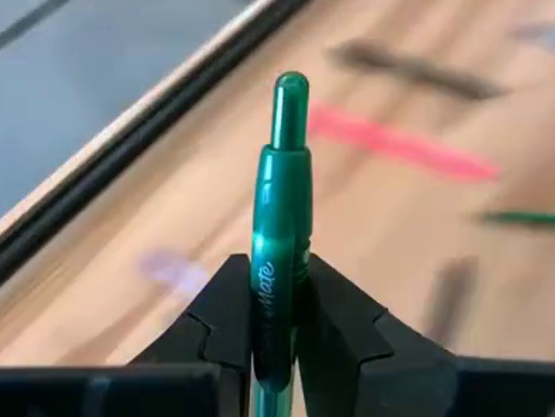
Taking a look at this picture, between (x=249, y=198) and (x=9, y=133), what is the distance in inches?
55.85

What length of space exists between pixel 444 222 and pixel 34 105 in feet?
5.08

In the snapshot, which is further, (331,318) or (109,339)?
(109,339)

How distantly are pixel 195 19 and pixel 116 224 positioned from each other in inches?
62.08

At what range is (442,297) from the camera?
323 millimetres

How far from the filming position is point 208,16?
1727 millimetres

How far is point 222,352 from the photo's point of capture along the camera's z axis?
6.2cm

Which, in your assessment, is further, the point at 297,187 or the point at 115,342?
the point at 115,342

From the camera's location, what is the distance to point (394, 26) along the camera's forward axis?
44.7 cm

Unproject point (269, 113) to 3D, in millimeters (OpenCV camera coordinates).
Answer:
(-8, -81, 392)

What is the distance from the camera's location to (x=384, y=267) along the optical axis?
0.33 metres

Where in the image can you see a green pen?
(274, 224)

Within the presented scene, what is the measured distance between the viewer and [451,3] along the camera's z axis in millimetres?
463

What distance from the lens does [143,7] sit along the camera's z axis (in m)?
1.74

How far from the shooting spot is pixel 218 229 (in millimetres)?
339

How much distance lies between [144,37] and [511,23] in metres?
1.49

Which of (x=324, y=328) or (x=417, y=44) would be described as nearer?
(x=324, y=328)

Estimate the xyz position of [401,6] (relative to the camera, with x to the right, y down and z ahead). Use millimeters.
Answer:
(122, -200, 460)
